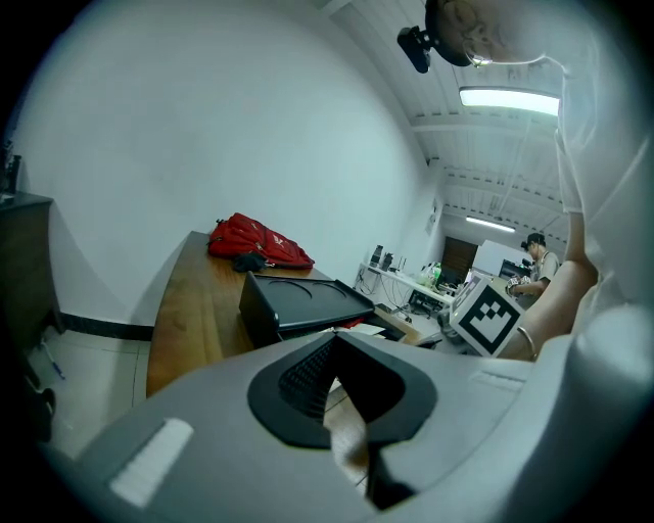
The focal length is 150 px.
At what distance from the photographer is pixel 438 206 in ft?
8.24

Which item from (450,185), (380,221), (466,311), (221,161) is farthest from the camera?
(450,185)

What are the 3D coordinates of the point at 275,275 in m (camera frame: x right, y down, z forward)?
(-0.193, 0.051, 0.529)

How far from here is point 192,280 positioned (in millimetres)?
284

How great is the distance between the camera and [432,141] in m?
1.78

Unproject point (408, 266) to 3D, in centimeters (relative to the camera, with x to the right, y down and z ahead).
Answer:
(124.2, 8.2, 228.6)

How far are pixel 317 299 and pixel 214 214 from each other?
773 millimetres

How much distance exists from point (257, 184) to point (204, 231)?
1.261 ft

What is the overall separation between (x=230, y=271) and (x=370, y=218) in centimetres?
143.4

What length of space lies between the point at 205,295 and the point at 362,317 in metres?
0.33

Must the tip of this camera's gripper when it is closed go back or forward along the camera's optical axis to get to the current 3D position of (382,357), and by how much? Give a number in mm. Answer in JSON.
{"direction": "back", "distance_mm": 41}

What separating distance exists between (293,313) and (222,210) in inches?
31.29

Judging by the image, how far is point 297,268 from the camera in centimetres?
68.7

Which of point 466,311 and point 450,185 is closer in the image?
point 466,311

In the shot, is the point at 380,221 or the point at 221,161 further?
the point at 380,221

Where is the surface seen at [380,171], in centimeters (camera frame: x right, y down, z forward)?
(52.5, -92.9, 141.8)

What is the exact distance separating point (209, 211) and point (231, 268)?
473 millimetres

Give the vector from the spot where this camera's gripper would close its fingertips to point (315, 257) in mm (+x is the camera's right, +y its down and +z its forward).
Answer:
(-126, -78, 1138)

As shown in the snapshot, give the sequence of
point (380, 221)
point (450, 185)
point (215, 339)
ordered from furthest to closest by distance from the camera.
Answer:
point (450, 185) → point (380, 221) → point (215, 339)

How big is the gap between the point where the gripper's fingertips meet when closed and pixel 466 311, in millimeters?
135

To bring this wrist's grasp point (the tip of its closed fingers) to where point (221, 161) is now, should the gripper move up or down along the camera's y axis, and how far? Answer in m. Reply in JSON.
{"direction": "up", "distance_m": 0.558}

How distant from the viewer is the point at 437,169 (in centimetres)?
211.2

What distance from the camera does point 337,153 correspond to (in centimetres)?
103.6

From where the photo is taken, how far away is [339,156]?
3.478 ft

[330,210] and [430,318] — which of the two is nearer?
[330,210]

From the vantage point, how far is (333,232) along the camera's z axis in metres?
1.29

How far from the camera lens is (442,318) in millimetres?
180
